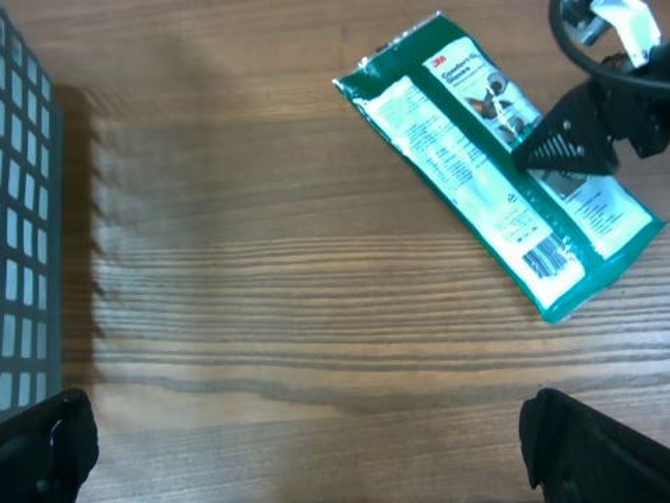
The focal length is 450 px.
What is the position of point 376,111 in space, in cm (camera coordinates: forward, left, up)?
(43.3, -3.9, 13.3)

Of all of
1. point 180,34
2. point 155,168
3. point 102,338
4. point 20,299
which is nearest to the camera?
point 20,299

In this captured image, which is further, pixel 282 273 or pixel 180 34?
pixel 180 34

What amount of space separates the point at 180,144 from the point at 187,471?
284mm

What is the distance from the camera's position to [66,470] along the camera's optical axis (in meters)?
0.08

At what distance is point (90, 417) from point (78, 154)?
1.291 ft

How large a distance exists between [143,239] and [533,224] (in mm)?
346

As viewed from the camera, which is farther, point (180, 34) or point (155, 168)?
point (180, 34)

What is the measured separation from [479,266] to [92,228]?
1.130 feet

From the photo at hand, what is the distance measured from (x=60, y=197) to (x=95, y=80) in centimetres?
12.9

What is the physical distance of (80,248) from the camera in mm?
391

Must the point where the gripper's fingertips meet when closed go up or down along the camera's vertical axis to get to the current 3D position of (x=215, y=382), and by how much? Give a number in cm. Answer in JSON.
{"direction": "down", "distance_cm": 7.3}

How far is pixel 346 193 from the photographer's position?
0.41 meters

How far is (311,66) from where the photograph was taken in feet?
1.46

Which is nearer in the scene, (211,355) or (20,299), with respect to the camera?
(20,299)

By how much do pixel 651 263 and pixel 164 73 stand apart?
484mm

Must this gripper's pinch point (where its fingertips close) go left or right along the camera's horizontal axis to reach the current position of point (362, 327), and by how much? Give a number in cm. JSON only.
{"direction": "right", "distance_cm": 2.8}

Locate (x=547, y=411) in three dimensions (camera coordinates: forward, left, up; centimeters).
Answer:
(9.2, -4.2, -3.2)

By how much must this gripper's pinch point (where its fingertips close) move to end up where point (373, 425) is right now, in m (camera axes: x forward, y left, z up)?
(0.269, -0.036, -0.105)

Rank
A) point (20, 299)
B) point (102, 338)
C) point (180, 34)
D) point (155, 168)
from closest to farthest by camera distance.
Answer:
point (20, 299) → point (102, 338) → point (155, 168) → point (180, 34)

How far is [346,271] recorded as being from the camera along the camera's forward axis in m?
0.39

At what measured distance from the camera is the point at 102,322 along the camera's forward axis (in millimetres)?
376

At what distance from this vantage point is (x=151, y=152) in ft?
1.37

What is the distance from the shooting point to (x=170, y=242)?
0.40 meters

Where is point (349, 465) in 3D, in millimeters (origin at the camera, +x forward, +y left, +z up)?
(356, -11, -169)

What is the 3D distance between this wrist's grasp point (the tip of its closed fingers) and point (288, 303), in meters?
0.29

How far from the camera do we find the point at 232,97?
0.43 m
